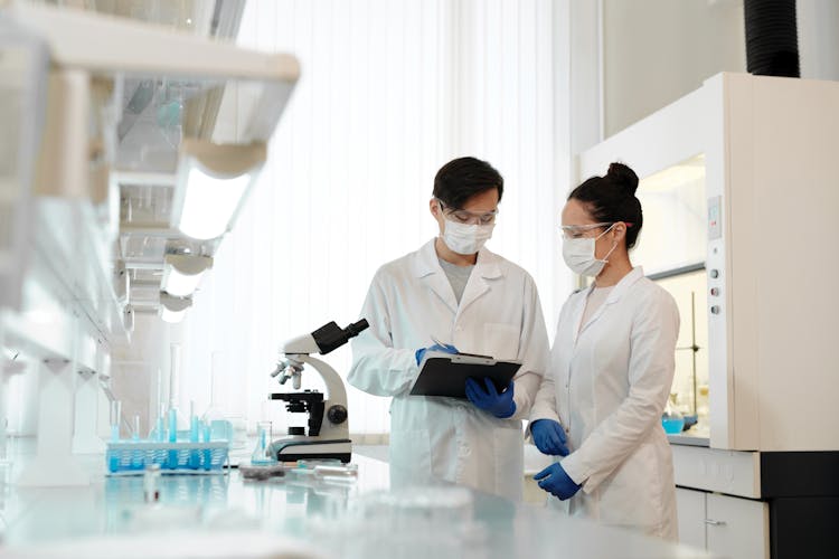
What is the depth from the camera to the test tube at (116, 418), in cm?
204.7
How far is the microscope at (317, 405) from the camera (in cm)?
235.7
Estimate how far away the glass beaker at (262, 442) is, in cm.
232.0
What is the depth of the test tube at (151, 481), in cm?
151.2
